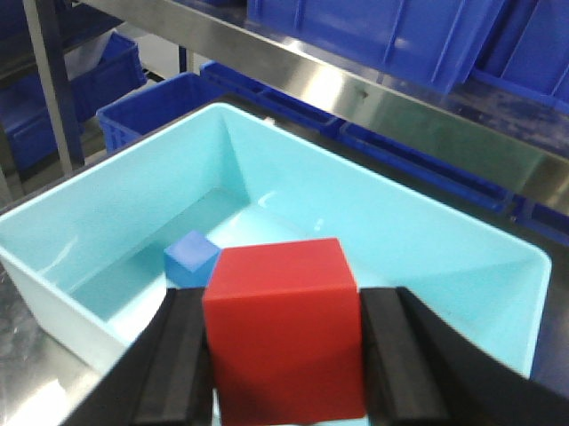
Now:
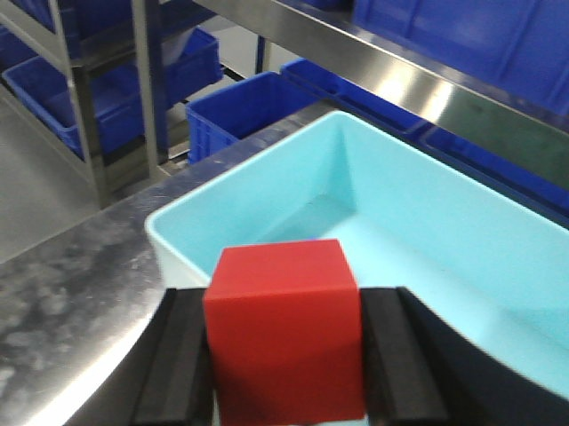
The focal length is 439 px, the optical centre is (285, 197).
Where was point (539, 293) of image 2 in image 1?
[419, 264]
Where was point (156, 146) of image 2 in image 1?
[69, 155]
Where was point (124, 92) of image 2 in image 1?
[40, 104]
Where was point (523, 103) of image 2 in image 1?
[405, 85]
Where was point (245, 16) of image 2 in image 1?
[138, 14]
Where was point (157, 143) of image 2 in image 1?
[70, 151]
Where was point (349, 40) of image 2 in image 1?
[240, 34]
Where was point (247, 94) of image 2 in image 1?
[166, 96]
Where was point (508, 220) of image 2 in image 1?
[382, 197]
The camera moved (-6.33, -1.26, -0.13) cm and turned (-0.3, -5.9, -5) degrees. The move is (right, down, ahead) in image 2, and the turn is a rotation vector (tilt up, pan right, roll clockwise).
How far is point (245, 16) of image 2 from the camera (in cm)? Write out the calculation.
In image 1: (138, 14)
Lens distortion: small
With the camera's turn undone = (138, 14) rotated by (0.3, 5.9, 5) degrees = (202, 6)
Disparity in x = 202 - 245 = -43 px
Pixels from centre = 202 - 285 = -83 px
Depth = (focal length * move right - pixels from centre * move ahead) / disparity = (439 * (-6.33) - (-83) * (-0.13)) / (-43) = (-2778.87 - 10.79) / (-43) = -2789.66 / (-43) = 64.9 cm
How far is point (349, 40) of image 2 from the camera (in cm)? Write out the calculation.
In image 1: (240, 34)
Lens distortion: small
With the camera's turn undone = (240, 34) rotated by (0.3, 5.9, 5) degrees = (300, 31)
Disparity in x = 300 - 349 = -49 px
Pixels from centre = 300 - 285 = 15 px
Depth = (focal length * move right - pixels from centre * move ahead) / disparity = (439 * (-6.33) - 15 * (-0.13)) / (-49) = (-2778.87 - (-1.95)) / (-49) = -2776.92 / (-49) = 56.7 cm
